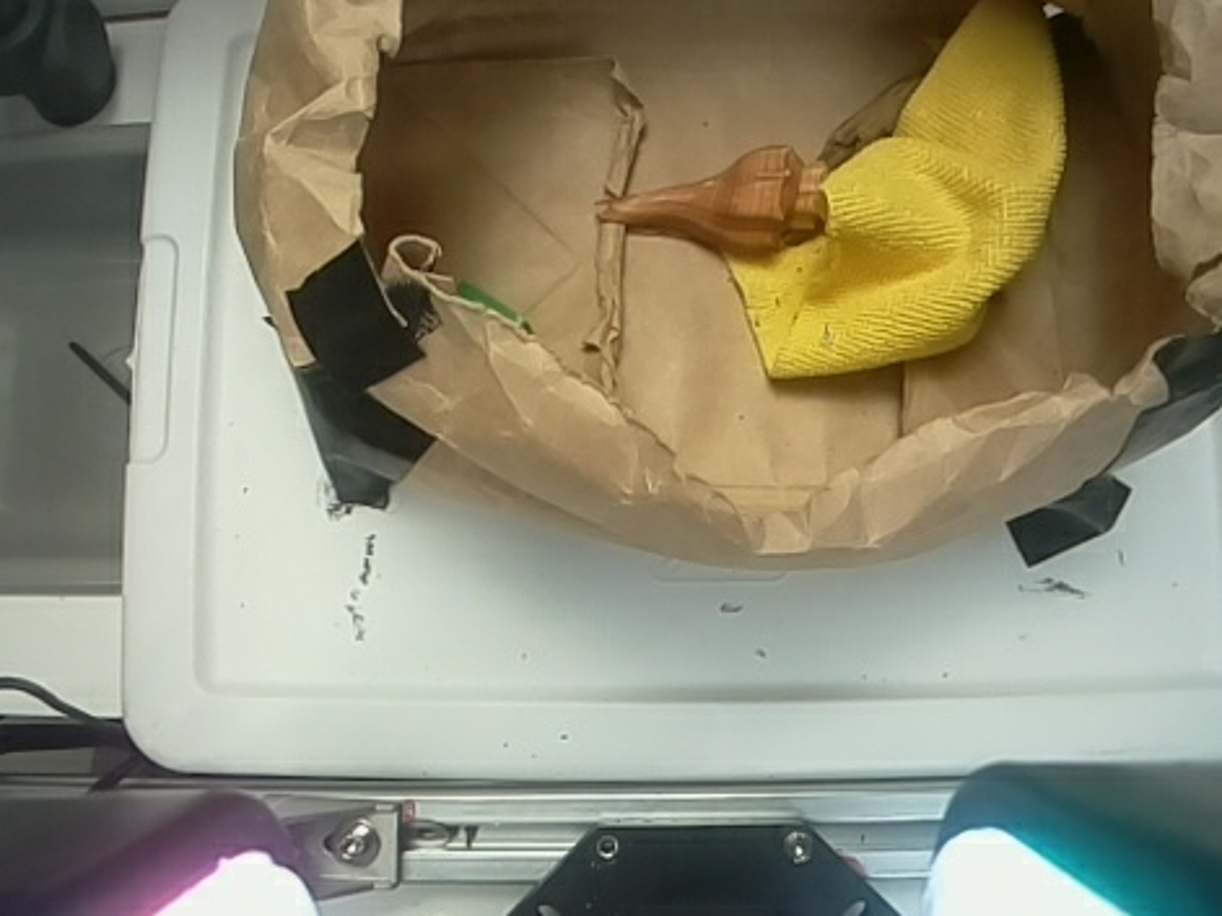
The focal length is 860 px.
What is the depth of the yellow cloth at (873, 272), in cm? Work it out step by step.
Actual size ~ 12.6 cm
Opposite edges: (773, 375), (1060, 82)
Size in the image = sqrt((1060 - 773)**2 + (375 - 82)**2) = 410 px
Depth = focal length * actual size / size in the image = 860 * 12.6 / 410 = 26.4 cm
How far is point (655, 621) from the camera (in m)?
0.292
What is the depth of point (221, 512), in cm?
30.0
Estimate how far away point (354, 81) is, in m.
0.193
